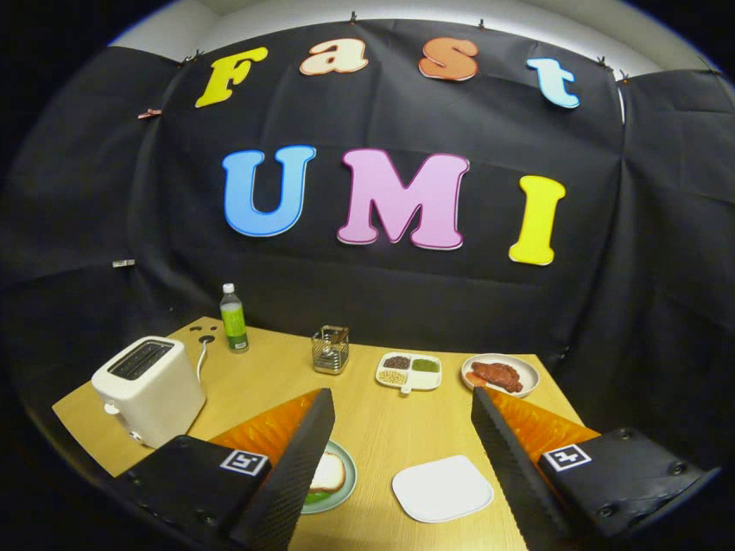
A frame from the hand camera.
Q1. Which is at less depth: the empty white square tray at pixel <442, 488> or pixel <607, 417>?
A1. The empty white square tray at pixel <442, 488>

Q2. Distance of the green plate at pixel <350, 476> from the lens? Measure in inches. Roughly is fine.
A2. 13 inches

Q3. Give me the depth of pixel <287, 92>. Measure in inches. Roughly is fine.
A3. 29 inches

Q4. Are the camera and pixel <396, 129> more than 53 inches apart? (yes/no)
A4. No

Q5. Tell me the distance between the camera and pixel <573, 159>. Measure in inches. Roughly is fine.
A5. 25 inches

Q6. Between pixel <390, 375> and pixel <307, 216>, what's closest to the camera?
A6. Pixel <390, 375>

Q7. For the log: distance between the green plate at pixel <350, 476> and the empty white square tray at pixel <442, 488>? Measure in inches. Roughly is fine.
A7. 6 inches

Q8. What distance separates pixel <512, 196> from the camera? Measure in inches. Roughly is fine.
A8. 28 inches

